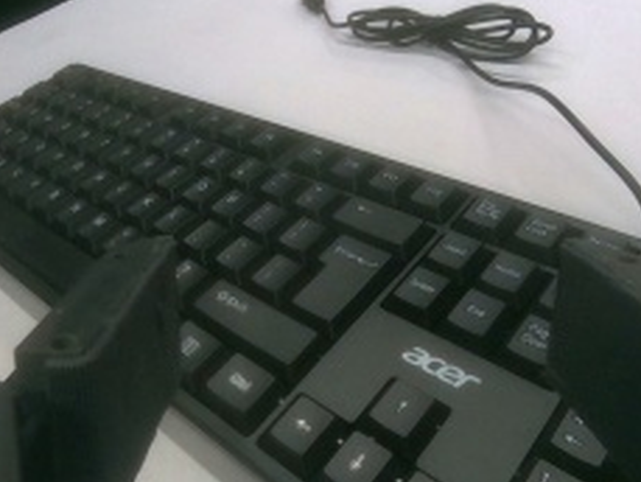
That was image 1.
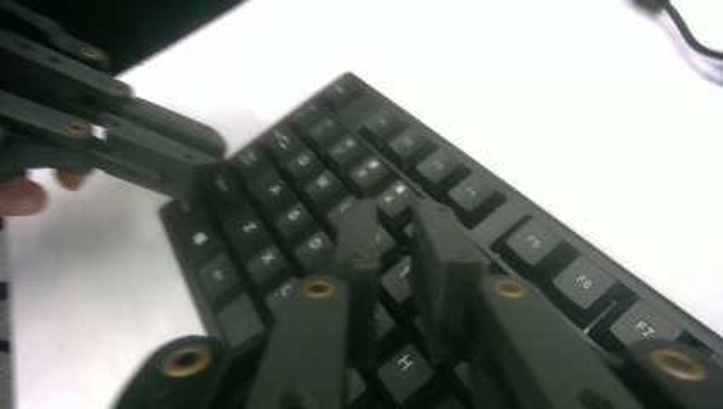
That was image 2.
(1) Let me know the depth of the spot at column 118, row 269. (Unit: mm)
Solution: Its depth is about 193 millimetres.
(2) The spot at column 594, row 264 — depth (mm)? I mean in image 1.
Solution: I'd say 87 millimetres.
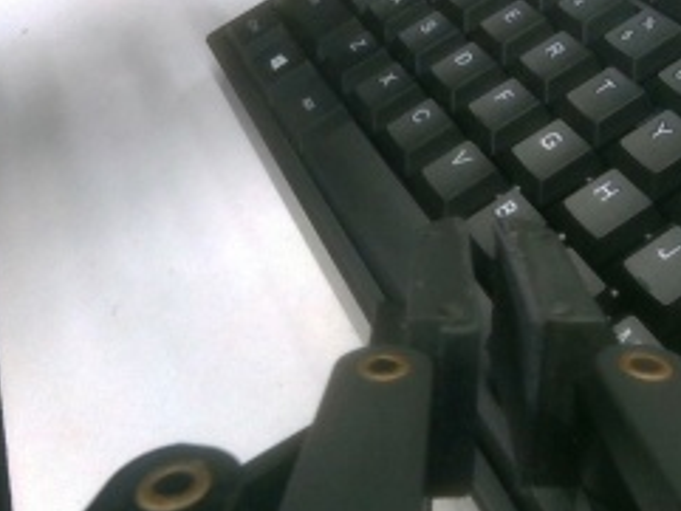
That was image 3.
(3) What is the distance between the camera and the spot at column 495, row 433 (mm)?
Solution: Maybe 93 millimetres.
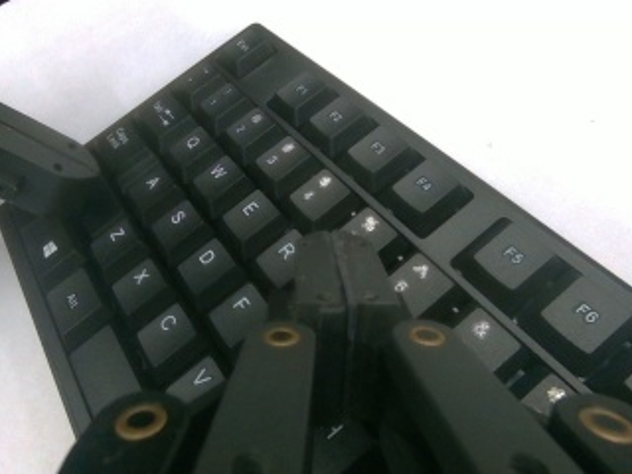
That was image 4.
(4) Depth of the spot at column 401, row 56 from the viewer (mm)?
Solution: Close to 177 millimetres.
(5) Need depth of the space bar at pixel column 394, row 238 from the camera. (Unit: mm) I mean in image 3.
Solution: The depth is 138 millimetres.
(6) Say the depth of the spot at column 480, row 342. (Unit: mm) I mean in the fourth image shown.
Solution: The spot at column 480, row 342 sits about 97 millimetres away.
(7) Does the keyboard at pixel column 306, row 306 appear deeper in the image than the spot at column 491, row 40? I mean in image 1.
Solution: no
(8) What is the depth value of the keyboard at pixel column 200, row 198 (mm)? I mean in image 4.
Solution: The depth is 135 millimetres.
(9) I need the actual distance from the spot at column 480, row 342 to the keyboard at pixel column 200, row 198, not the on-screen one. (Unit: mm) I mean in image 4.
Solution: It comes to 90 millimetres.
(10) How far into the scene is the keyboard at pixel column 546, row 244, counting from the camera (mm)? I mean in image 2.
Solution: 122 millimetres or so.
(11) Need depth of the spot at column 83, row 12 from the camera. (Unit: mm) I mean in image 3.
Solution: The depth is 276 millimetres.
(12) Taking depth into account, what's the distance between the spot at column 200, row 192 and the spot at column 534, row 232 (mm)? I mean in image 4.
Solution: Just about 94 millimetres.
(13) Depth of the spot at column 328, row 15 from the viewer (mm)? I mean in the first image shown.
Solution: Close to 426 millimetres.
